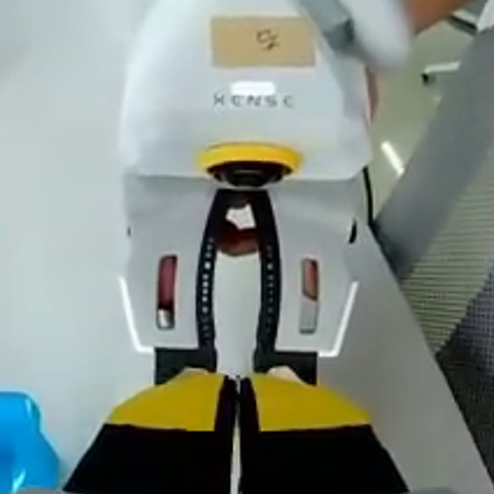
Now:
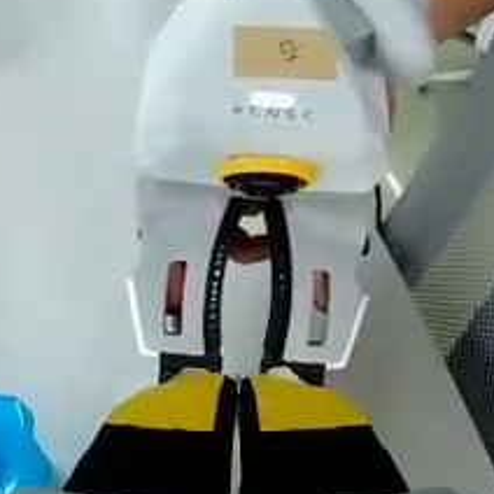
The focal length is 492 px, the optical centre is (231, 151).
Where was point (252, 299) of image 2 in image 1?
[244, 292]
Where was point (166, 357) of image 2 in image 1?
[161, 352]
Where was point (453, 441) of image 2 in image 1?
[441, 431]
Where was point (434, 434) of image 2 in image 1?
[422, 425]
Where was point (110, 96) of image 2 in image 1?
[110, 104]
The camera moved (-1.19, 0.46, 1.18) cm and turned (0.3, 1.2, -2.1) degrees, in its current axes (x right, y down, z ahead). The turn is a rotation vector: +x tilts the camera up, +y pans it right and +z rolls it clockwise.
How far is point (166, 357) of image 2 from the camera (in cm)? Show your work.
Match in image 1: (161, 352)
Lens distortion: too large to triangulate
Estimated depth ~ 16.1 cm
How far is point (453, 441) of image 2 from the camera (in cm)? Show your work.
Match in image 1: (441, 431)
Lens distortion: too large to triangulate
Estimated depth ~ 19.1 cm
